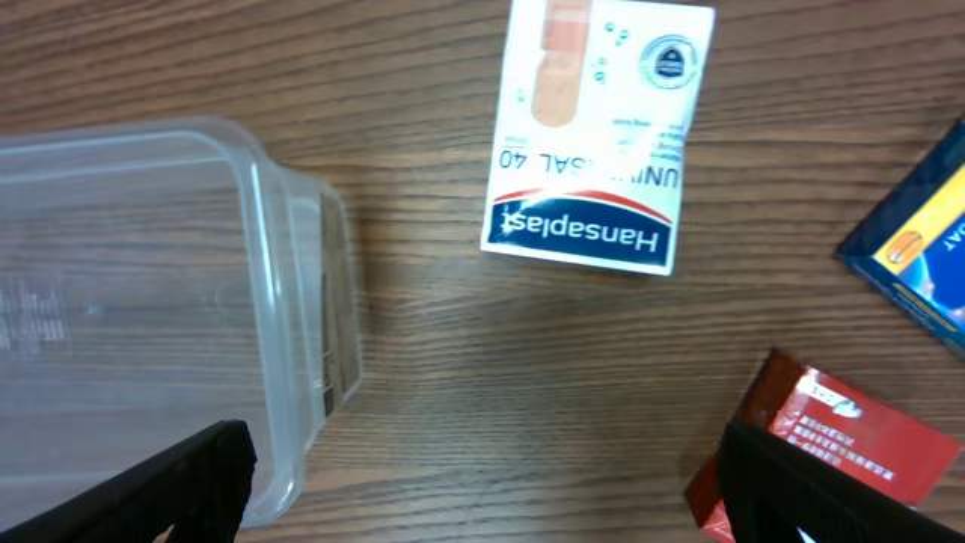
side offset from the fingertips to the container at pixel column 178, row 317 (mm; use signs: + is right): -164
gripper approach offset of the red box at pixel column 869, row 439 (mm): 84
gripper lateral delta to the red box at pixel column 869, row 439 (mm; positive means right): 163
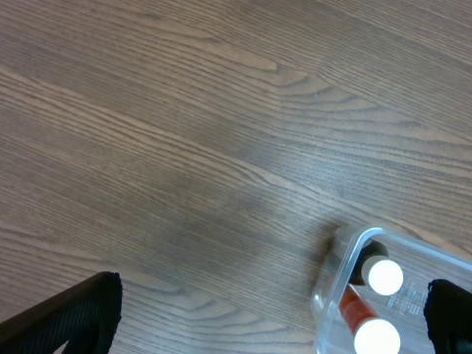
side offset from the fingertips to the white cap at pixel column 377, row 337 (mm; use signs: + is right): 79
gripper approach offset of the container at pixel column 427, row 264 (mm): 229
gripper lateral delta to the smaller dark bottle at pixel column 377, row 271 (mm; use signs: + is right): 87
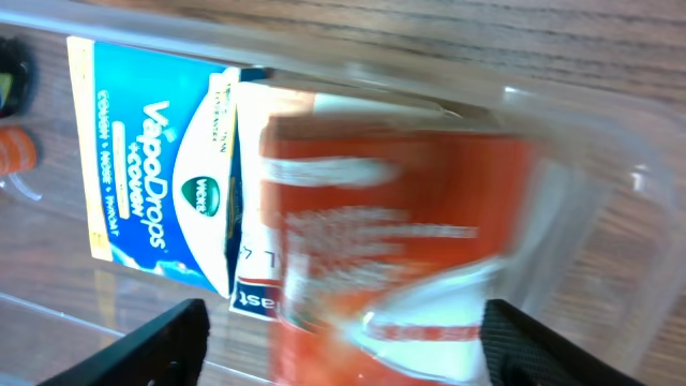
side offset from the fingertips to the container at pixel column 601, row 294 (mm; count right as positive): 128
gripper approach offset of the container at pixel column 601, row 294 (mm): 62
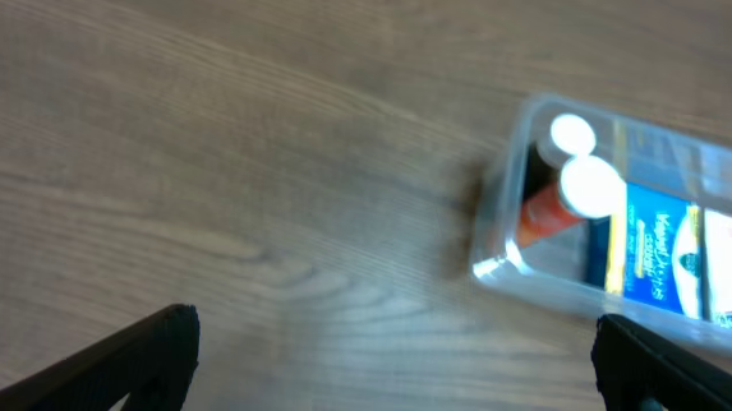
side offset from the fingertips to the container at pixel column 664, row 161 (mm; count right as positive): 202
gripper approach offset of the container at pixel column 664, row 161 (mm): 213
